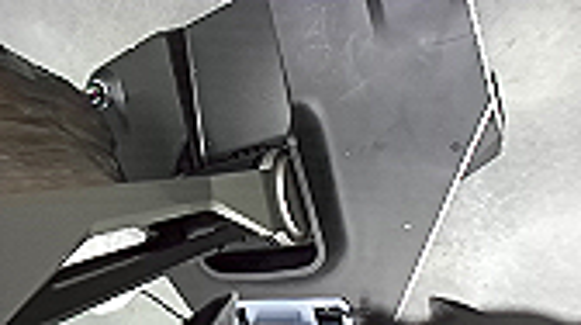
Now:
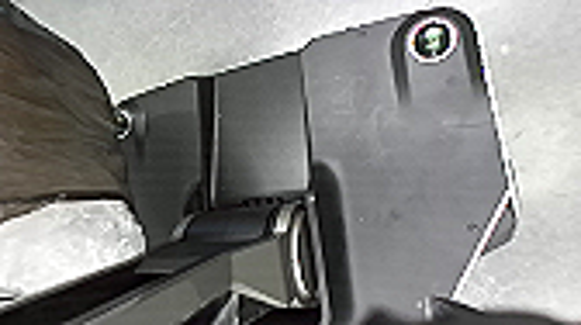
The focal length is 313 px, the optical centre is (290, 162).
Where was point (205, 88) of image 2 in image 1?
[175, 42]
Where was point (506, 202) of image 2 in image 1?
[489, 115]
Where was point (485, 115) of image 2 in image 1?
[465, 26]
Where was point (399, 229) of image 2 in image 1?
[384, 159]
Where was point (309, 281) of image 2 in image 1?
[301, 223]
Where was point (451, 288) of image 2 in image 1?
[437, 209]
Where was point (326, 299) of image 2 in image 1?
[319, 234]
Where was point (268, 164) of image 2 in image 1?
[250, 112]
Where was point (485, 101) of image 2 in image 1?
[464, 10]
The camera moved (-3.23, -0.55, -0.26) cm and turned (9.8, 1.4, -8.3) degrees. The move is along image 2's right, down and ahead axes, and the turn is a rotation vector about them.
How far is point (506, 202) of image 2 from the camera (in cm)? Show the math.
Same point in image 1: (489, 115)
Lens distortion: small
With the camera's turn undone = (489, 115) rotated by (-9.8, -1.4, 8.3) degrees = (479, 197)
Shift in x = 479 − 506 = -27 px
Pixels from centre = 479 − 290 = 189 px
Depth = (focal length × move right − pixels from centre × move ahead) / shift = (313 × (-3.23) − 189 × (-0.26)) / (-27) = (-1010.99 − (-49.14)) / (-27) = -961.85 / (-27) = 35.6 cm
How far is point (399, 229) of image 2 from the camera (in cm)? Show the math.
Same point in image 1: (384, 159)
Lens distortion: small
With the camera's turn undone = (384, 159) rotated by (-9.8, -1.4, 8.3) degrees = (373, 226)
Shift in x = 373 − 399 = -26 px
Pixels from centre = 373 − 290 = 83 px
Depth = (focal length × move right − pixels from centre × move ahead) / shift = (313 × (-3.23) − 83 × (-0.26)) / (-26) = (-1010.99 − (-21.58)) / (-26) = -989.41 / (-26) = 38.1 cm
